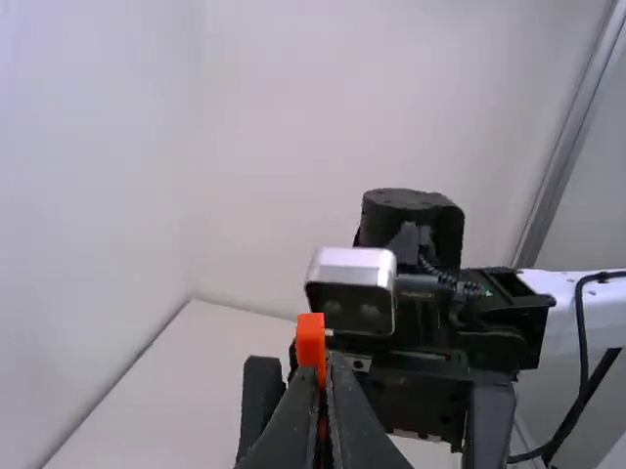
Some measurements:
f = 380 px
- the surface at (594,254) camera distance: 86.7 centimeters
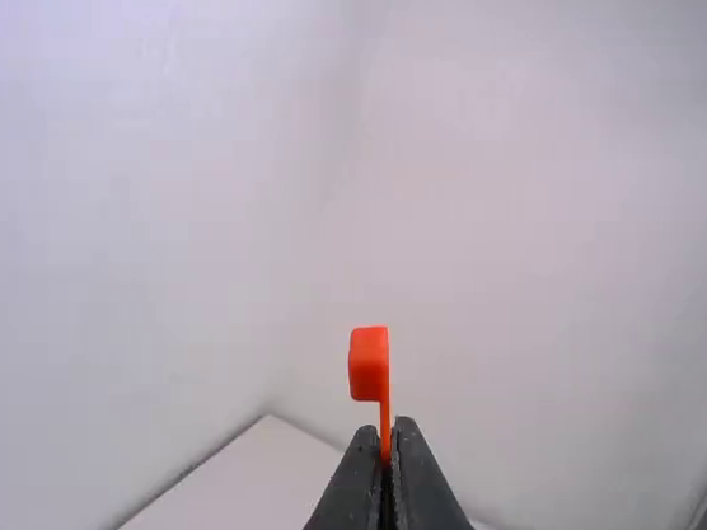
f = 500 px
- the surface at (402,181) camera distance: 89.9 centimeters
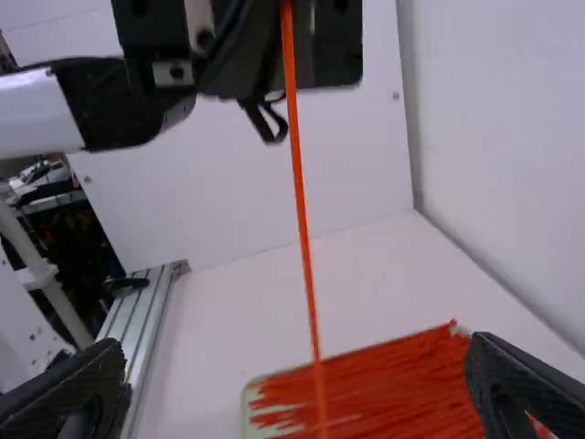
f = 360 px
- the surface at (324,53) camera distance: 14.8 centimeters
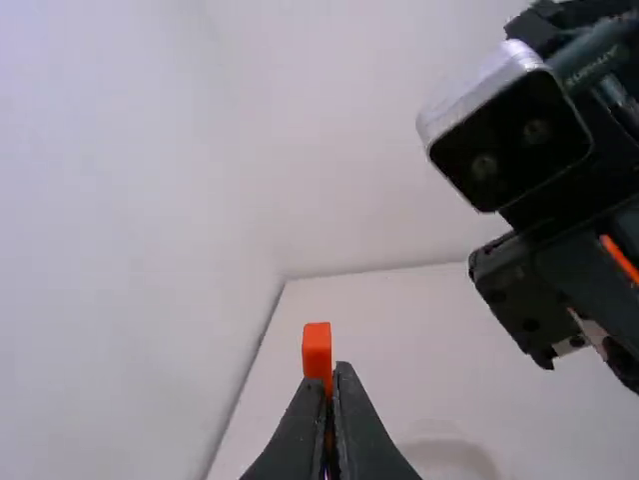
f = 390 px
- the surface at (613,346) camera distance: 13.7 centimeters
